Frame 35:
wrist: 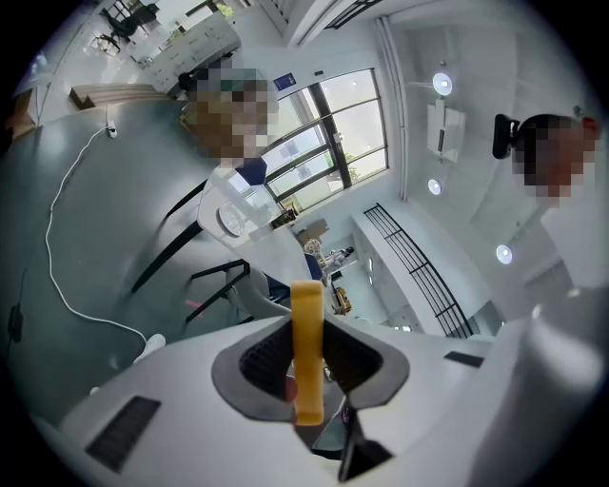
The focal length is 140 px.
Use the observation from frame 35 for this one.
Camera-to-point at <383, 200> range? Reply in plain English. The camera's distance to the point at <383, 200> comes out to 5.37 meters.
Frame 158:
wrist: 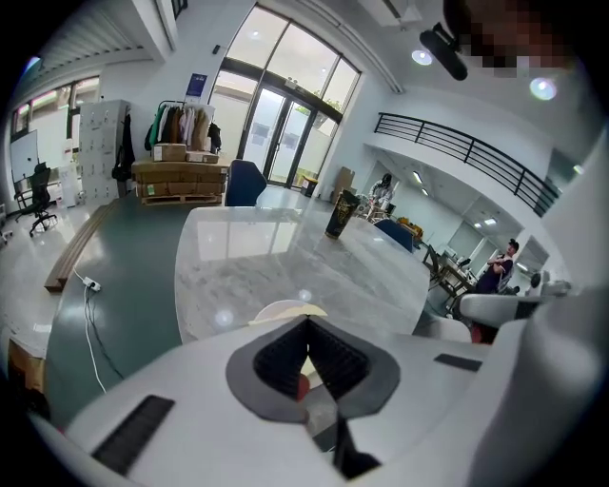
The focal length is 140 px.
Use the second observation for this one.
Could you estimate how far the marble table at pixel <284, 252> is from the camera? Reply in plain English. The marble table at pixel <284, 252> has a depth from the camera of 0.40 meters.
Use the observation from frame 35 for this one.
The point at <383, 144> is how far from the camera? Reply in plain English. The point at <383, 144> sits 4.11 meters from the camera.
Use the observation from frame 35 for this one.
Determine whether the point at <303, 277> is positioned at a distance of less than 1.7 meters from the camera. yes
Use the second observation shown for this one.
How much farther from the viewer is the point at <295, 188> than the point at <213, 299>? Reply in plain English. Behind the point at <213, 299>, at a greater camera distance, sits the point at <295, 188>, by 4.14 meters.
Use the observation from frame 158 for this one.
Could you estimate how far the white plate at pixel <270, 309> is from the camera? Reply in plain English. Seen from the camera, the white plate at pixel <270, 309> lies at a depth of 0.24 meters.
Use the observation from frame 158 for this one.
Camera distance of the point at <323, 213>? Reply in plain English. The distance from the camera to the point at <323, 213> is 0.80 meters.
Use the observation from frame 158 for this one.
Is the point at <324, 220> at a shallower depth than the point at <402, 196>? yes
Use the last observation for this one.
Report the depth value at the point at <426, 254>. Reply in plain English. Relative to the camera, the point at <426, 254> sits at a depth of 1.94 meters.
